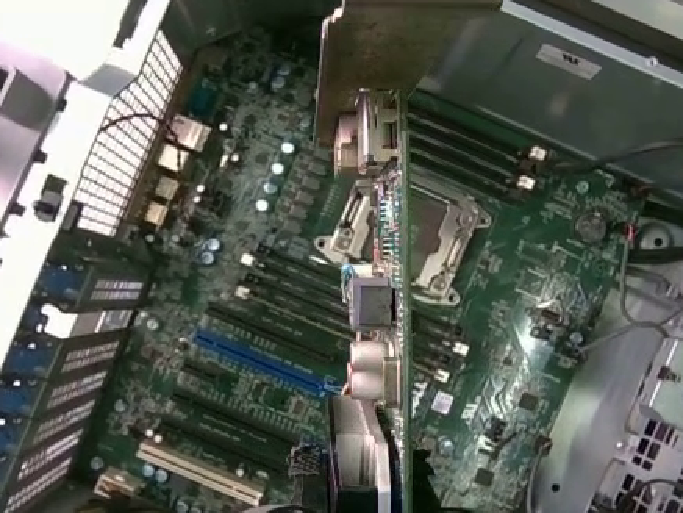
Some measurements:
Q: Give the depth of pixel x=591, y=129 relative to the camera. (Unit: millimetres)
A: 372 mm
Q: Guess how far the motherboard located at x=532, y=272 is from the lens. (Unit: millimetres)
It may not be in the frame, in which case answer "skip".
A: 414 mm
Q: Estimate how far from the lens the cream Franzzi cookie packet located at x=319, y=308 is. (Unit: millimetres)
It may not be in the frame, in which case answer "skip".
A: skip
